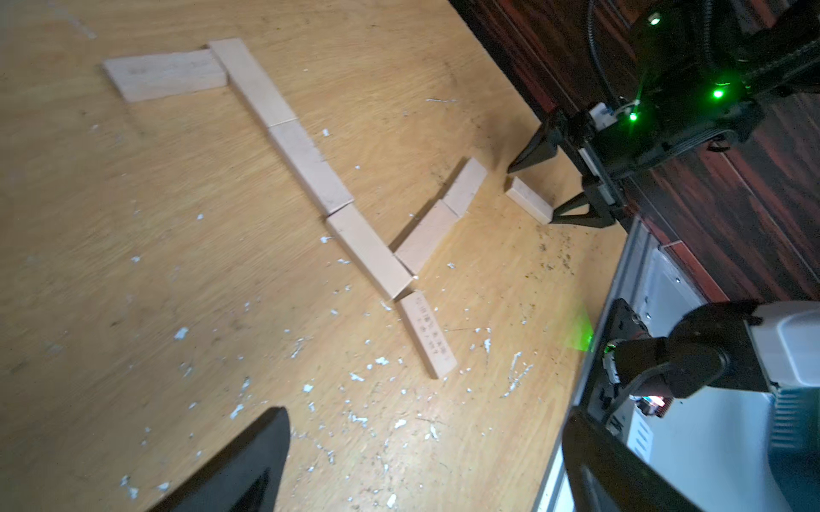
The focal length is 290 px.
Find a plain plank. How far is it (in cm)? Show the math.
Location: (249, 77)
Edge pixels: (220, 40), (281, 122)
Apparent size = √((281 - 220)² + (122 - 40)²) = 102 px
Real size ≈ 8.8 cm
Depth = focal length · real size / apparent size = 290 · 8.8 / 102 = 25.0 cm
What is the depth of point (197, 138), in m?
0.24
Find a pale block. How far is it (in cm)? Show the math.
Location: (368, 251)
Edge pixels: (337, 211), (400, 291)
Apparent size = √((400 - 337)² + (291 - 211)²) = 102 px
Real size ≈ 9.0 cm
Depth = focal length · real size / apparent size = 290 · 9.0 / 102 = 25.6 cm
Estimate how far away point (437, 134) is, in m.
0.37
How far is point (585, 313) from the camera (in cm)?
40.0
